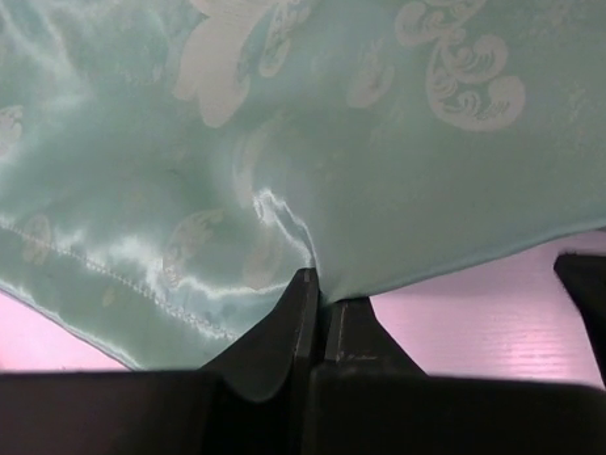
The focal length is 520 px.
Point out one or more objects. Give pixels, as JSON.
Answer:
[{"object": "cloth", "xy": [388, 104]}]

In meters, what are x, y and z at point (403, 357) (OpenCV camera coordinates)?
(0.017, 0.022, 0.087)

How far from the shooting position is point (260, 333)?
99 millimetres

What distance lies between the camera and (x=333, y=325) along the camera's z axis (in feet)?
0.34

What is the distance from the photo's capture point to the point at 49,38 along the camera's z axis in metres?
0.28

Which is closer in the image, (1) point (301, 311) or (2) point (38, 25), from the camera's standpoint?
(1) point (301, 311)

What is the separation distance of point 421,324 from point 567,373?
89 mm

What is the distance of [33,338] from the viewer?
32.4cm

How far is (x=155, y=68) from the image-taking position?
0.846 feet

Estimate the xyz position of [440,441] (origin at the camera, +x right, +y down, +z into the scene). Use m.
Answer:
(0.008, 0.013, 0.031)

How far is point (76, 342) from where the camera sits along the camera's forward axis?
1.048ft

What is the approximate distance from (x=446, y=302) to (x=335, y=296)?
17.5cm

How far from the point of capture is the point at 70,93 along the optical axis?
267 millimetres

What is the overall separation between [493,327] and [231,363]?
0.23 m

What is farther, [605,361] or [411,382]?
[605,361]

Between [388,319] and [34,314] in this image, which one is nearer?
[388,319]

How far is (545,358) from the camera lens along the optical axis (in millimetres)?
280
